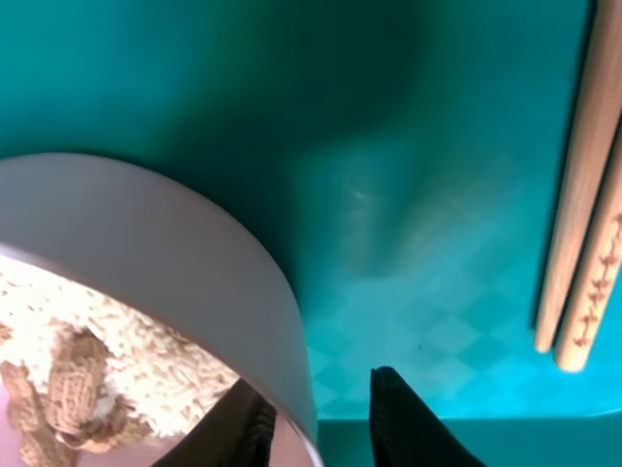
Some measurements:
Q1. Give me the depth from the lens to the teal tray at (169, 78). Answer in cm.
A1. 8.6

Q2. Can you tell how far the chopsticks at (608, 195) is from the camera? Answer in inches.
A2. 3.3

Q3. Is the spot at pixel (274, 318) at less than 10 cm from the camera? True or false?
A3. True.

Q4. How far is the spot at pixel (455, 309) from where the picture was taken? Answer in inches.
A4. 4.4

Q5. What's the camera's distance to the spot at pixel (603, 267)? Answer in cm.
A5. 9.3

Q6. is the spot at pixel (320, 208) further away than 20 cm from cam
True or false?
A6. False.

